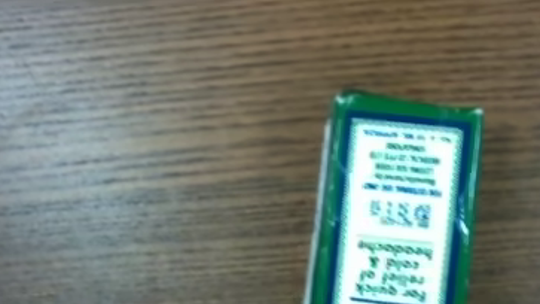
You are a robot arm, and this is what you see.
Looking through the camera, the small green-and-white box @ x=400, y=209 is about 4 inches away.
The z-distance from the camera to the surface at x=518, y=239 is 5 inches.
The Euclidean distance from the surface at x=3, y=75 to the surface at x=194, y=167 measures 2 inches.
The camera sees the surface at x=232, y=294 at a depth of 5 inches.
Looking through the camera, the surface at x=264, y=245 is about 5 inches away.
